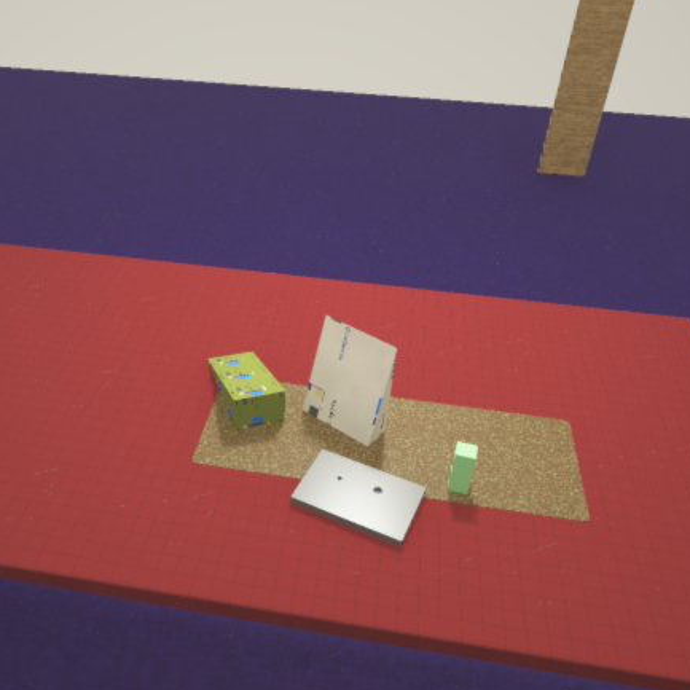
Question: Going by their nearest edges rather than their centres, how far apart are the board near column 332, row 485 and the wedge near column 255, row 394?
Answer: 3.5 inches.

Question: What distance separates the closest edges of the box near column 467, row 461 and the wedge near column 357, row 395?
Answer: 4.8 inches.

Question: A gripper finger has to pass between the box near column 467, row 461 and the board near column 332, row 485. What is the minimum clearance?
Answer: 1.3 inches.

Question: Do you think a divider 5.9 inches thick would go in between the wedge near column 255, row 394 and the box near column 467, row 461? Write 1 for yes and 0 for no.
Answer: 1

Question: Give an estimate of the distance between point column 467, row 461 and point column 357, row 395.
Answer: 7.3 inches.

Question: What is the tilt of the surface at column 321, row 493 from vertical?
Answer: 90°.

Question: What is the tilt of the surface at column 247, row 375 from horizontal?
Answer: 18°.

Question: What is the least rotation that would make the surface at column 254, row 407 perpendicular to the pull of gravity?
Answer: 90°.

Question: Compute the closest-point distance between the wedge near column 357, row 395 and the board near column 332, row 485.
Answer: 1.9 inches.

